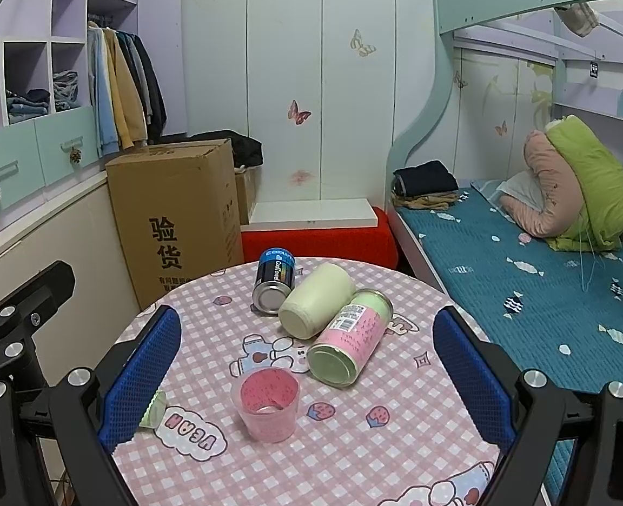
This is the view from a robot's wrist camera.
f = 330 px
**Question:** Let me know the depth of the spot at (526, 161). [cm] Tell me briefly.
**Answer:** From the viewpoint of this photo, the spot at (526, 161) is 143.4 centimeters away.

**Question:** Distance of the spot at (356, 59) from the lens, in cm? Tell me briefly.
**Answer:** The camera is separated from the spot at (356, 59) by 152.3 centimeters.

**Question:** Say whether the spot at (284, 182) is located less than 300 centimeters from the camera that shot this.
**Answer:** yes

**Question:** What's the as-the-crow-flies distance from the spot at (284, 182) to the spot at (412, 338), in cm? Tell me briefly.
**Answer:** A string stretched from the spot at (284, 182) to the spot at (412, 338) would measure 149.5 centimeters.

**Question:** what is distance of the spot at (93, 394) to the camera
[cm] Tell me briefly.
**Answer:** The camera is separated from the spot at (93, 394) by 6.7 centimeters.

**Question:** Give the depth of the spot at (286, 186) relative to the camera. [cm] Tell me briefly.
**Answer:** The spot at (286, 186) sits 184.5 centimeters from the camera.

